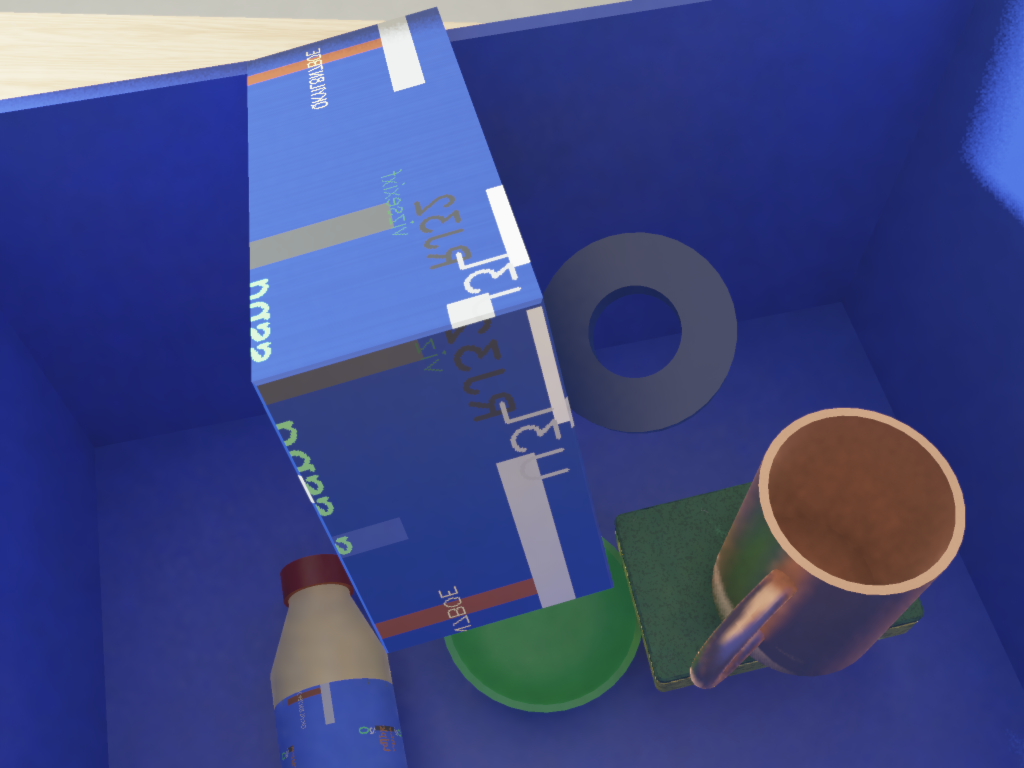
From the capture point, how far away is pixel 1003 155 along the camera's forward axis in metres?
0.42

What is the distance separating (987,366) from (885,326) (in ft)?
0.28

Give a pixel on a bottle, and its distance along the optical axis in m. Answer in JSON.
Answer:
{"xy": [331, 676], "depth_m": 0.436}

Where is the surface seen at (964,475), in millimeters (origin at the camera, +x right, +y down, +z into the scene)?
(202, 41, 497)

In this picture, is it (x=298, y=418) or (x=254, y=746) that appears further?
(x=254, y=746)

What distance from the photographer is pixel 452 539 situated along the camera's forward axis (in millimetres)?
286

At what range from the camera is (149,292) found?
1.487 ft

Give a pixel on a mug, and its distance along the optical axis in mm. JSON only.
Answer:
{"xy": [845, 525], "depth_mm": 434}

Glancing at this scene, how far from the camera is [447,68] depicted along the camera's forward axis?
0.34 meters

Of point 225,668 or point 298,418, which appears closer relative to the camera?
point 298,418

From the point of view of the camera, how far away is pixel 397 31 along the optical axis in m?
0.36

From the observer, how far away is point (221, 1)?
6.479 ft

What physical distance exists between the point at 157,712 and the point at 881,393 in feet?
1.23

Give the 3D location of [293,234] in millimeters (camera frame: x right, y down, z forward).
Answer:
(-56, -38, 285)

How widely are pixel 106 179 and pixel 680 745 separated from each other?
321 mm

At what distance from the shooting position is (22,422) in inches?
17.38

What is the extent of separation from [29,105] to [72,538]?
197mm

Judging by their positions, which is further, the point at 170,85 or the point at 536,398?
the point at 170,85

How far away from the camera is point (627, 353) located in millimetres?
571
